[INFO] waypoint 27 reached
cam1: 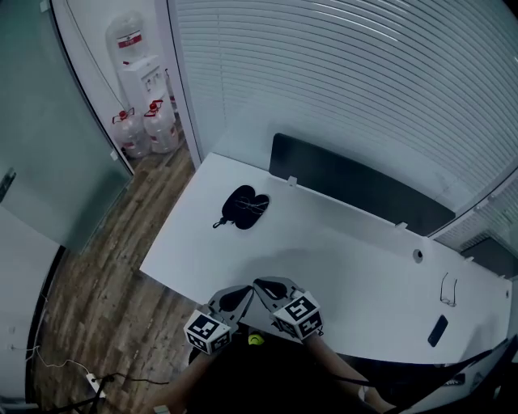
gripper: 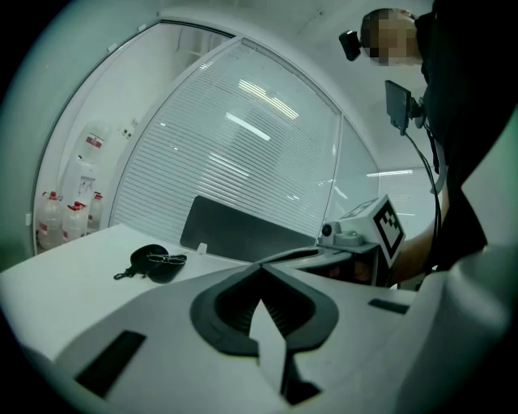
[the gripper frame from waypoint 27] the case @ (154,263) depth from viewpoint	26.3 cm.
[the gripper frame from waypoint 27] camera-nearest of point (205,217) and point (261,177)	Point (205,217).
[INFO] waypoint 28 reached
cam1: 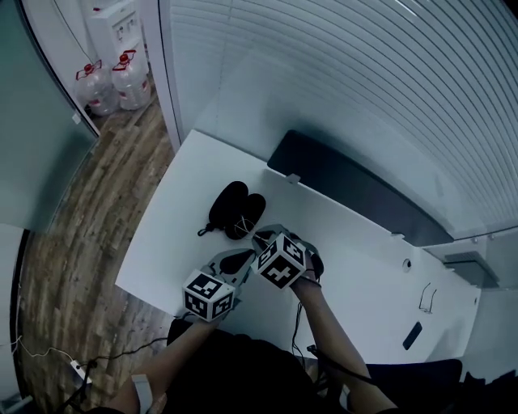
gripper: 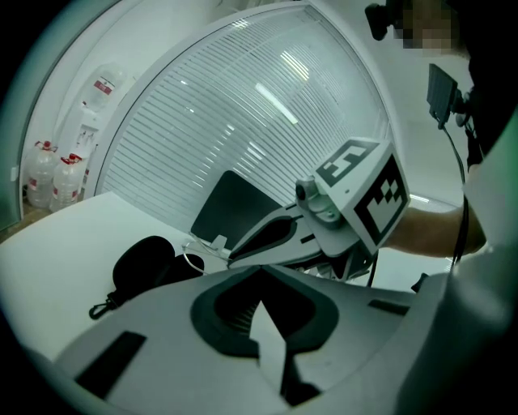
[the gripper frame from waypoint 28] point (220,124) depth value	31.5 cm.
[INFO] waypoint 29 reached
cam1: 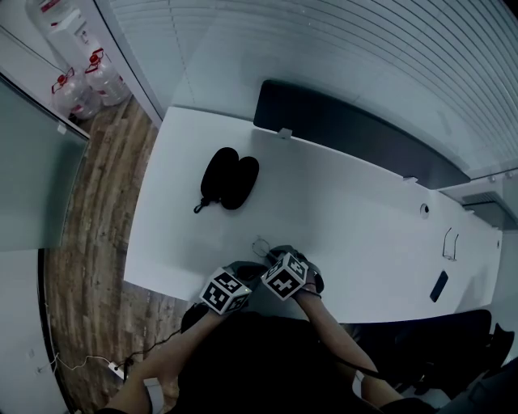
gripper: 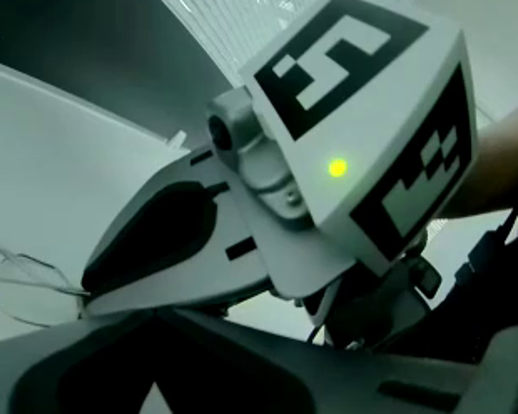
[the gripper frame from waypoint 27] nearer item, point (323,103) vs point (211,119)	Point (211,119).
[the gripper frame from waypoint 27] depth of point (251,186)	61.3 cm.
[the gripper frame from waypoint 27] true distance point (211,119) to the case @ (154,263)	64.7 cm.
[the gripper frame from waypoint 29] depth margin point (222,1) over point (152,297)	37.4 cm.
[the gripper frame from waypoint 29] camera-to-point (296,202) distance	11.2 cm.
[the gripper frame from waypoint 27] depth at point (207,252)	50.2 cm.
